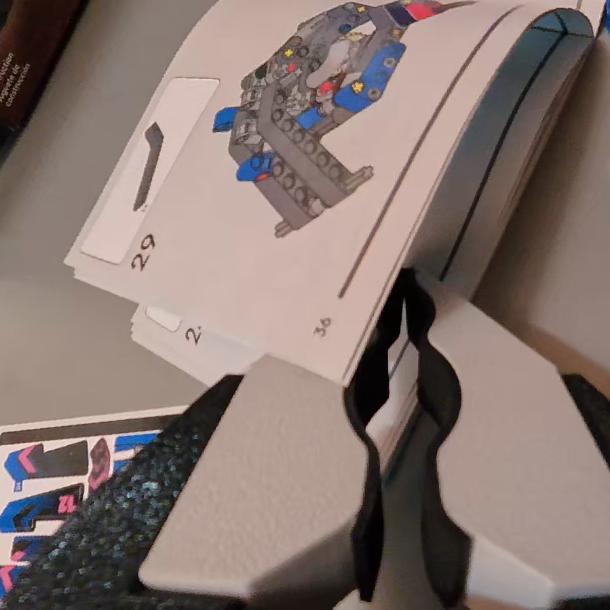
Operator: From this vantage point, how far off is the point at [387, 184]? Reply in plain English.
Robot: Relative to the camera, the point at [387, 184] sits at a depth of 10.8 centimetres.
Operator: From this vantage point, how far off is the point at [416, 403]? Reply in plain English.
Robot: Relative to the camera, the point at [416, 403] sits at a depth of 13.7 centimetres.
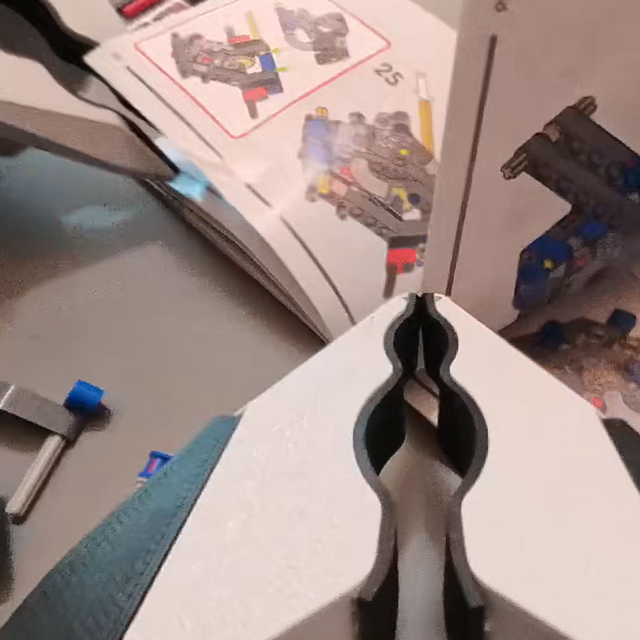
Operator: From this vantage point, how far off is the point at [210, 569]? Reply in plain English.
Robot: Relative to the camera, the point at [210, 569] sits at a depth of 7.3 centimetres.
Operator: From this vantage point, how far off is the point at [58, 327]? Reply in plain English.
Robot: Relative to the camera, the point at [58, 327] sits at a depth of 22.9 centimetres.
